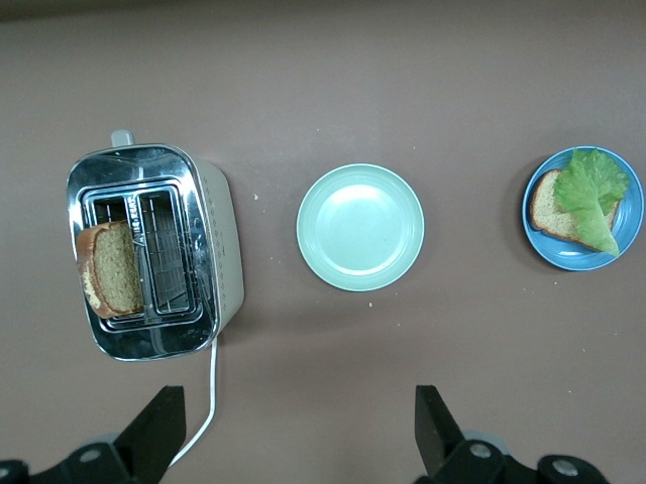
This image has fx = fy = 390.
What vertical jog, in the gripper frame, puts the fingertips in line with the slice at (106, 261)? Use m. 0.024 up
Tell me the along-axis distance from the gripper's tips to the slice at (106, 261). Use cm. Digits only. 25.5
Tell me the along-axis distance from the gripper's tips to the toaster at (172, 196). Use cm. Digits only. 28.1
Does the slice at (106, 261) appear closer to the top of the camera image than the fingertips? yes
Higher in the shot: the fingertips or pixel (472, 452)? the fingertips
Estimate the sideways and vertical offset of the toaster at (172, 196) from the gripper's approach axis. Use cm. 16.3 to the left / 9.4 up
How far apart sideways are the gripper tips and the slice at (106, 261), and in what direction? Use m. 0.226 to the left
